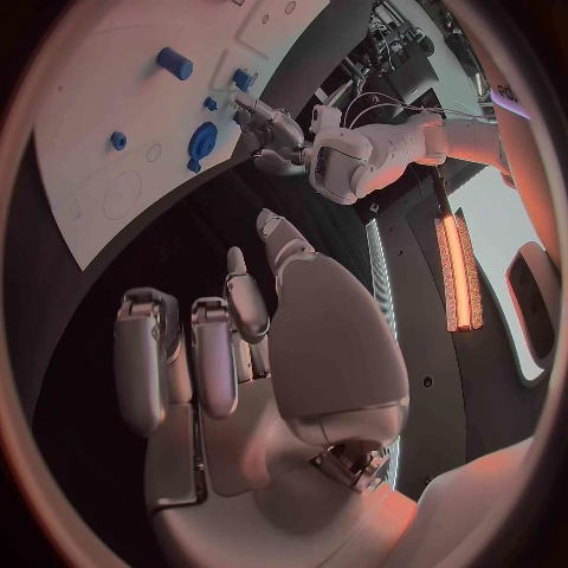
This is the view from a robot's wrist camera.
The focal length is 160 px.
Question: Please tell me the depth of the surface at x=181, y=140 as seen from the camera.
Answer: 180 millimetres.

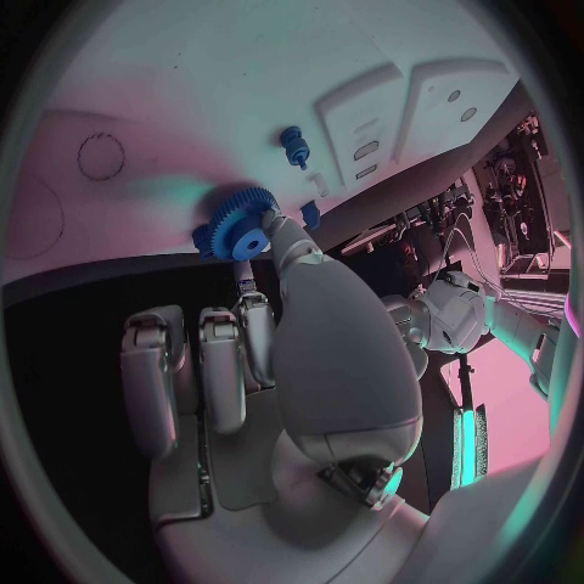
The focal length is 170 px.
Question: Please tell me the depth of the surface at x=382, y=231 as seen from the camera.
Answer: 1363 millimetres.

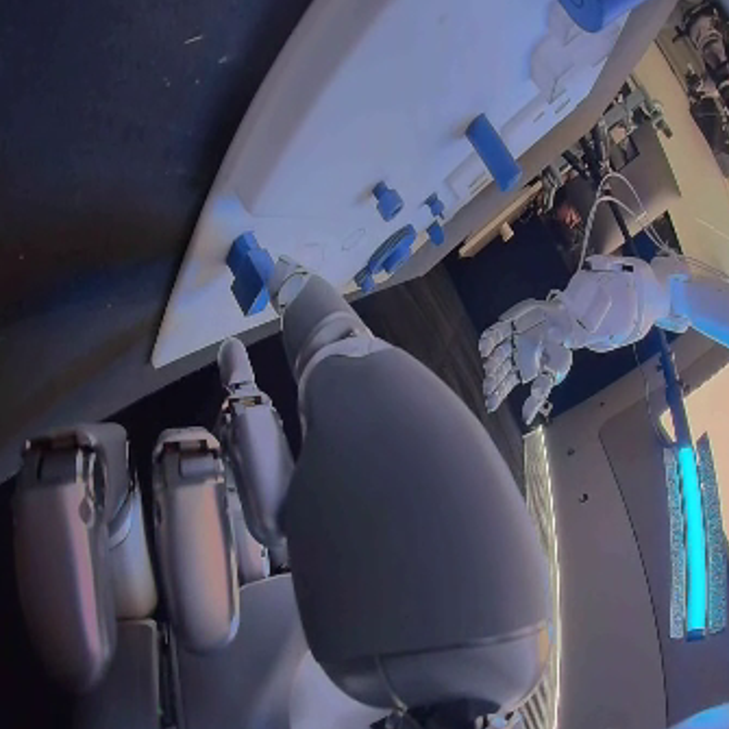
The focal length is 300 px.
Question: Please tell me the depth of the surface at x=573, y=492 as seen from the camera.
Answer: 1748 millimetres.

